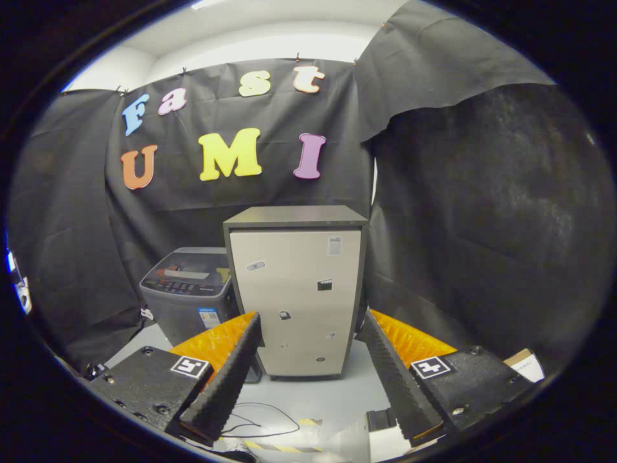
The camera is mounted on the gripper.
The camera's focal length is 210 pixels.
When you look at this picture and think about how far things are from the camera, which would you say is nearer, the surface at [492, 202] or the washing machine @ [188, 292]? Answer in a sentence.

Comparing the surface at [492, 202] with the washing machine @ [188, 292], the nearer to the camera is the surface at [492, 202].

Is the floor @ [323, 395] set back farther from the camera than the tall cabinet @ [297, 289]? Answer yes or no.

Yes.

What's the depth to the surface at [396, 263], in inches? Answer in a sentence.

The surface at [396, 263] appears at a camera distance of 37.4 inches.

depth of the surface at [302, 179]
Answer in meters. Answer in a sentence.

In this image, the depth of the surface at [302, 179] is roughly 1.168 meters.

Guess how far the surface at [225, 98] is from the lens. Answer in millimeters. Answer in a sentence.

In this image, the depth of the surface at [225, 98] is roughly 926 millimeters.

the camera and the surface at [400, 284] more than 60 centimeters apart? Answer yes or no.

Yes.

